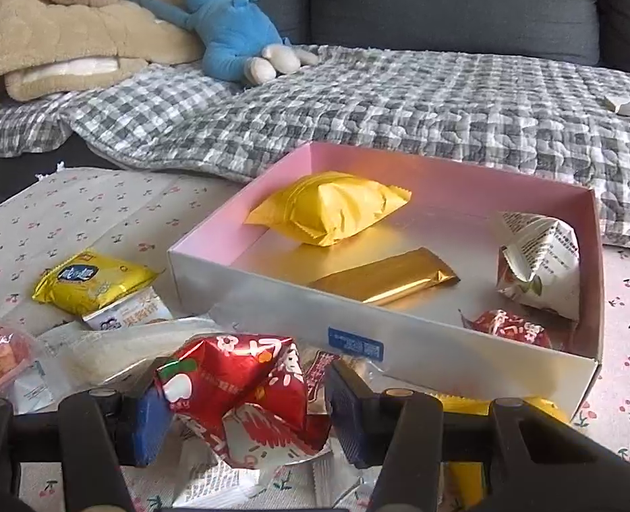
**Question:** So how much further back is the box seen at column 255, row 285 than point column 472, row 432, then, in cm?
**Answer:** 18.9 cm

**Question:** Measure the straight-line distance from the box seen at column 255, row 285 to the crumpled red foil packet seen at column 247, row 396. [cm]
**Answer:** 15.8 cm

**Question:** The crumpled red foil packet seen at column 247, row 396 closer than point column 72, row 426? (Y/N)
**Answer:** N

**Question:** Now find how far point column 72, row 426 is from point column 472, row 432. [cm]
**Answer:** 7.4 cm

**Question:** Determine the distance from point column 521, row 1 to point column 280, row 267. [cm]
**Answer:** 71.8 cm

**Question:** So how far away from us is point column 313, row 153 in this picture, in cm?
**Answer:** 44.3 cm

